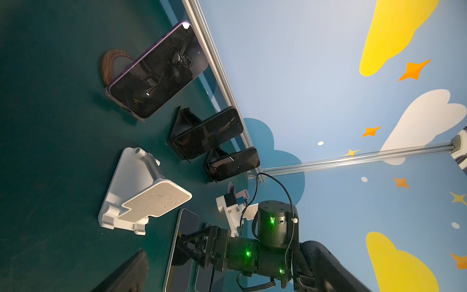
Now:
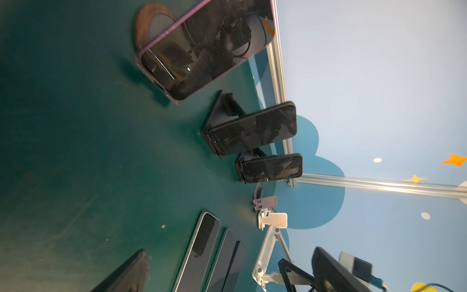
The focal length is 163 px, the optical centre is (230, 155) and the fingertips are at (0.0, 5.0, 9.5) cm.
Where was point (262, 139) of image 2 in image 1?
[217, 139]
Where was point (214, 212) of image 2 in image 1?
[191, 208]
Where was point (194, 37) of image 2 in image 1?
[150, 68]
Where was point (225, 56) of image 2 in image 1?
[175, 80]
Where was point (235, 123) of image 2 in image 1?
[191, 130]
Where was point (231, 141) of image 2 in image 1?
[192, 145]
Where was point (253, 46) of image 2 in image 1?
[195, 70]
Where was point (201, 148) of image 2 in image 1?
[170, 155]
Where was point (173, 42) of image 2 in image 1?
[134, 75]
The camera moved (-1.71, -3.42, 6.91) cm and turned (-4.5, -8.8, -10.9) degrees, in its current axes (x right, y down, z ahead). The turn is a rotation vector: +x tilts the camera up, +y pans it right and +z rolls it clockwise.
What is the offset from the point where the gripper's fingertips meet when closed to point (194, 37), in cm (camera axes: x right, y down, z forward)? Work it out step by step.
Same point in image 1: (150, 68)
Lens distortion: small
Corrected for the turn = (150, 68) rotated by (4.5, 8.8, 10.9) degrees = (194, 45)
Parallax in y = 45 - 37 = 8 px, too small to triangulate
Depth ≈ 15.7 cm
Right of the camera ≈ -3.5 cm
Down from the camera ≈ -10.7 cm
Offset = (right, down, depth) - fingertips = (-3.5, -10.7, 15.7) - (0.0, 5.0, 9.5) = (-3.5, -15.7, 6.2) cm
Would closing now pinch that exact spot? no
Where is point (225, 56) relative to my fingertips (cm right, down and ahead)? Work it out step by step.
Same point in image 1: (175, 80)
Lens distortion: small
Corrected for the turn = (175, 80) rotated by (4.5, 8.8, 10.9) degrees = (216, 60)
Parallax in x = 216 - 225 = -9 px, too small to triangulate
Depth ≈ 17.8 cm
Right of the camera ≈ -0.5 cm
Down from the camera ≈ -10.1 cm
Offset = (right, down, depth) - fingertips = (-0.5, -10.1, 17.8) - (0.0, 5.0, 9.5) = (-0.5, -15.1, 8.3) cm
Would closing now pinch that exact spot? no
